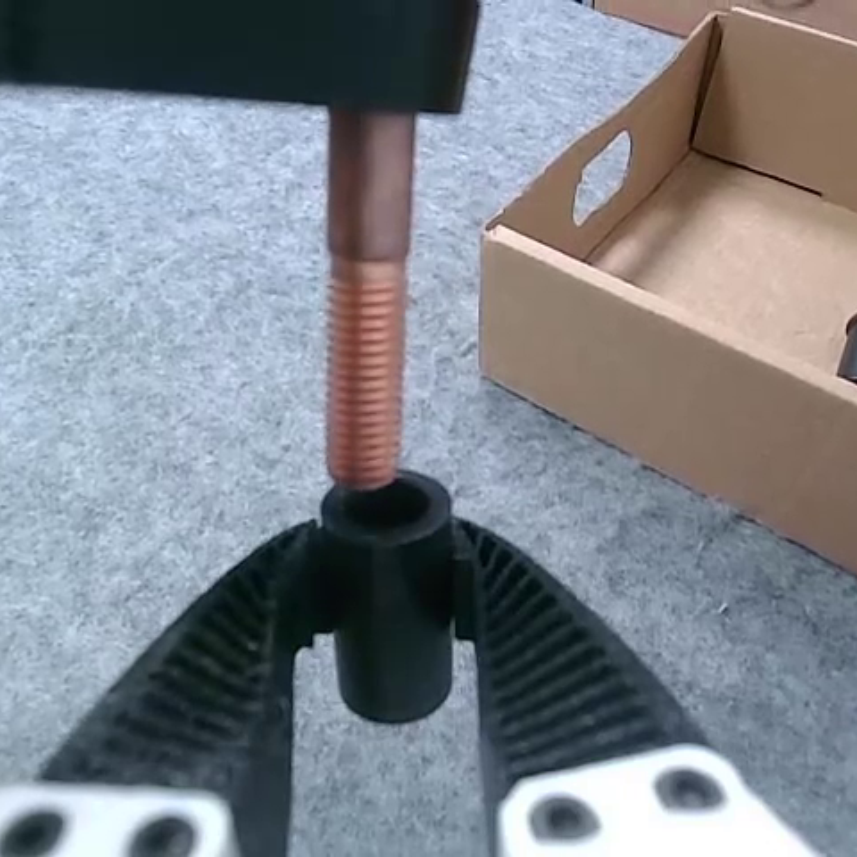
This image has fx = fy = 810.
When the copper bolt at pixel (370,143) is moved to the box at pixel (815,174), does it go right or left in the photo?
right
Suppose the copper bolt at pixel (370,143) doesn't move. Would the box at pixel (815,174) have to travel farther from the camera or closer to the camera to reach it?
closer
